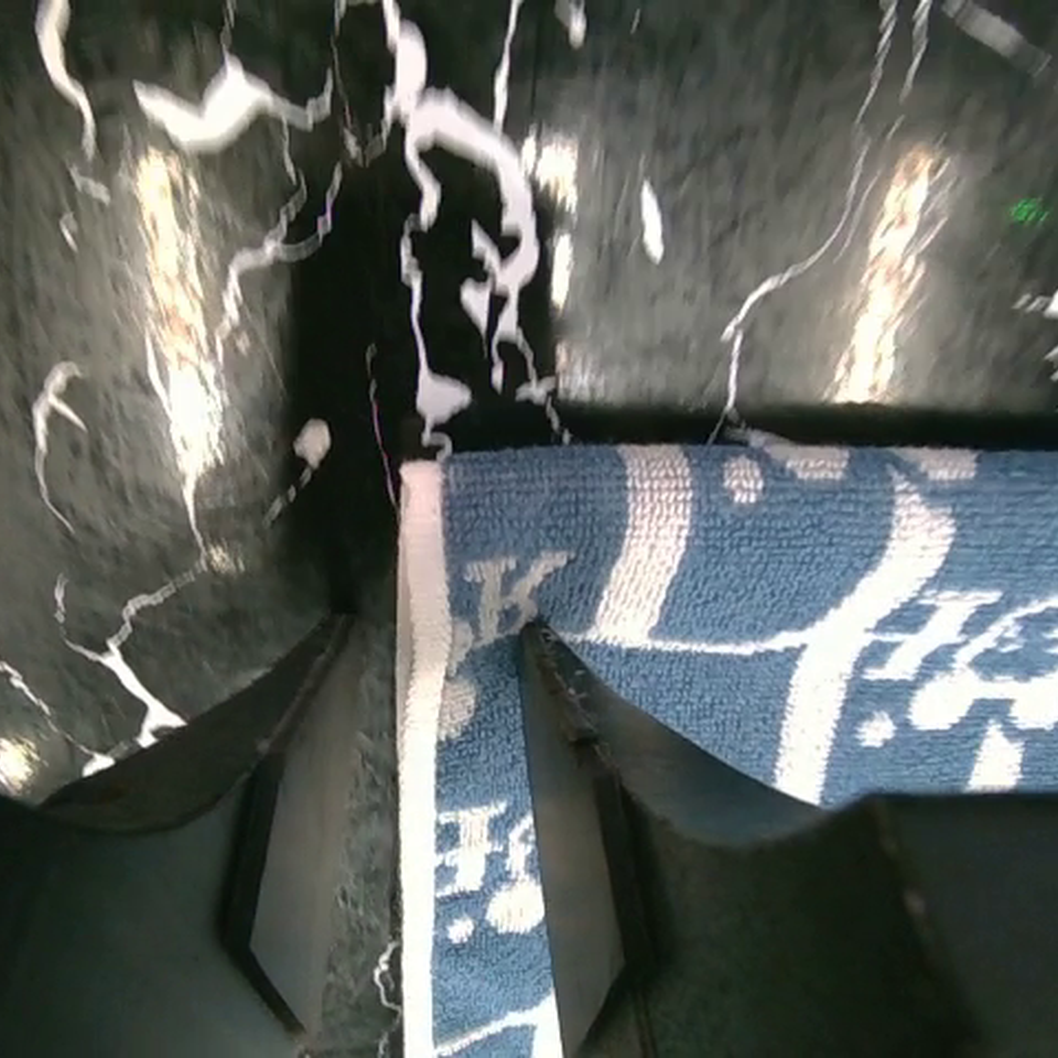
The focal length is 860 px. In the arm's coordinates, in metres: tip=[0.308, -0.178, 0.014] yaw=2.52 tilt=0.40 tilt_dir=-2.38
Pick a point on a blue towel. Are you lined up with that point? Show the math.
Blue towel: at (854, 618)
Going straight down, the gripper lands at: (437, 648)
Error right in the picture: about 0.069 m
Error up in the picture: about 0.008 m
Picture right, in the arm's axes = (cos(yaw), sin(yaw)) = (cos(2.52), sin(2.52)) = (-0.813, 0.582)
Picture up, in the arm's axes = (-sin(yaw), cos(yaw)) = (-0.582, -0.813)
Move = error right * picture right + error up * picture up = 0.069 * (-0.813, 0.582) + 0.008 * (-0.582, -0.813) = (-0.061, 0.034) m
Goal = tip + move = (0.308, -0.178) + (-0.061, 0.034) = (0.247, -0.144) m
Distance to move = sqrt((-0.061)^2 + 0.034^2) = 0.070 m
Lined up (within 0.02 m)? 0.070 >= 0.02, so no
